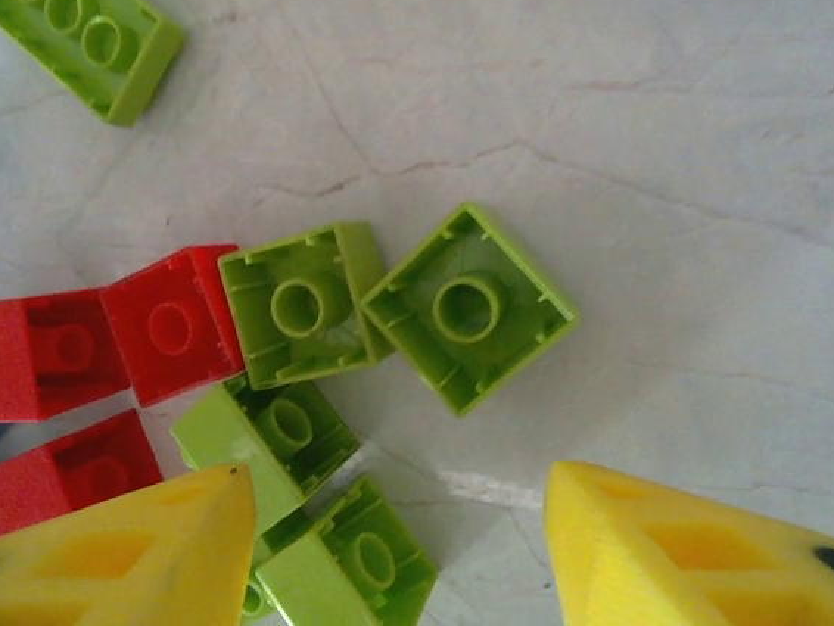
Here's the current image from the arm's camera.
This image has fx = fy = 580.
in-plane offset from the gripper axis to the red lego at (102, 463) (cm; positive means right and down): -8, 4
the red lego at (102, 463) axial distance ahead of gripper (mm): 51
